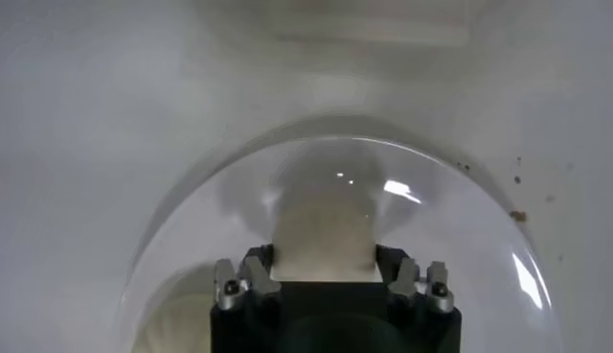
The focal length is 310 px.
Not the pixel distance, the real one: how far is the plate at (460, 221) from point (300, 178)? A rough figure will do.
Around 128 millimetres.

Not the pixel distance, the real one: how far is point (338, 129) from point (11, 142)? A rough figure will do.
Around 255 millimetres.

Not the pixel distance, the real one: how far is point (63, 90) from point (216, 37)? A rough figure will do.
Around 128 millimetres.

Not the pixel distance, the real one: how far is point (116, 186) from point (266, 176)? A rough figure will do.
Around 120 millimetres.

Does the plate at (460, 221) fall at a range of less than 400 millimetres from the camera? (Y/N)
Y.

Find out if point (63, 90) is farther than 570 millimetres from the camera
(Y/N)
N.

